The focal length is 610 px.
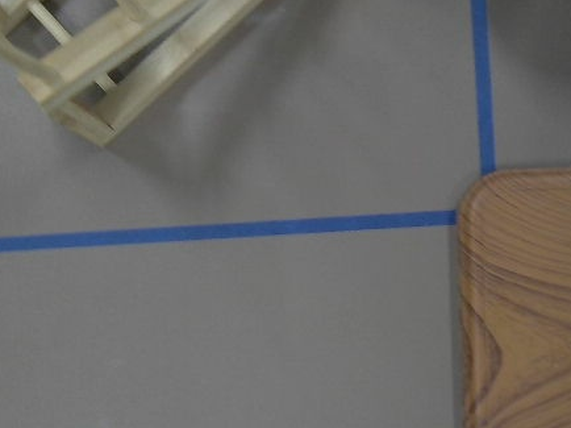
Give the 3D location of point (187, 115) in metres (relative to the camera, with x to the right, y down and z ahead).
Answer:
(-0.065, -0.066, 0.422)

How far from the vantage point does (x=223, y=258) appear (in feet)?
1.347

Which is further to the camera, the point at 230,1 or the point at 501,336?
the point at 230,1

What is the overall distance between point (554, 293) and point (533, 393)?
65 mm

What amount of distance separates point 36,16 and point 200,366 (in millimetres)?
256

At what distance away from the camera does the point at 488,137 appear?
0.401 meters

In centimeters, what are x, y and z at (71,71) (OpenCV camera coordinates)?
(-11.0, -7.3, 33.0)

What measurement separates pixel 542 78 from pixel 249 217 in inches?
8.47

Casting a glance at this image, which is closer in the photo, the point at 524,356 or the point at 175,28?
the point at 524,356

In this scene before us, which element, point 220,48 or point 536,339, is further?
point 220,48

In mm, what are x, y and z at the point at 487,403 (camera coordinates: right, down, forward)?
(128, 120, 375)

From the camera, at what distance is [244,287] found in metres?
0.407

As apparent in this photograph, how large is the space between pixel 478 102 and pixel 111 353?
0.970ft

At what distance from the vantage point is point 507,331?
0.377m

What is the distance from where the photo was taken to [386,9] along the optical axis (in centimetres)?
41.5

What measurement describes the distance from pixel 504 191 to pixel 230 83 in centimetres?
19.4

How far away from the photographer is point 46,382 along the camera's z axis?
414 mm

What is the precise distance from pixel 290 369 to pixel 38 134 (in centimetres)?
23.1

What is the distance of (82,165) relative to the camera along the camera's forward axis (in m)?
0.425

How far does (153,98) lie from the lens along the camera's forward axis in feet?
1.380

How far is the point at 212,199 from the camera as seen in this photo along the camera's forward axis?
1.361ft
